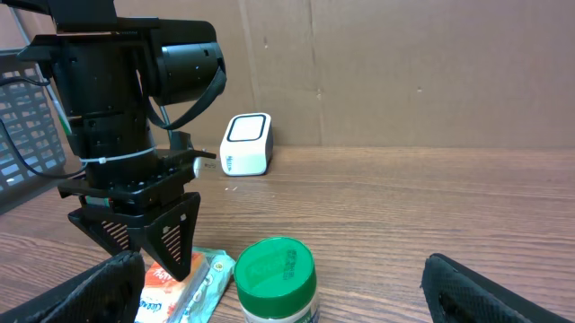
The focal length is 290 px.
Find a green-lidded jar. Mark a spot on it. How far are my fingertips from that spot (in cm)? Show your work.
Where the fingertips would meet: pixel (284, 267), depth ≈ 9.5 cm
Green-lidded jar: pixel (274, 270), depth ≈ 23.0 cm
Ahead = object depth - fingertip depth = 23.0 - 9.5 = 13.5 cm
Right of the fingertips ≈ -0.8 cm
Down from the fingertips ≈ 5.2 cm
Total distance = √(ahead² + right² + down²) = √(13.5² + (-0.8)² + 5.2²) = 14.5 cm
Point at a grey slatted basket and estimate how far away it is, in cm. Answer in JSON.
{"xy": [24, 109], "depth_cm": 55.8}
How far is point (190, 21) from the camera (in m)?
0.245
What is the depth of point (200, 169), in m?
0.300
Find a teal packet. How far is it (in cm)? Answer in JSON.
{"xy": [210, 291], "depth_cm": 29.6}
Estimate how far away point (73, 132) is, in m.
0.216
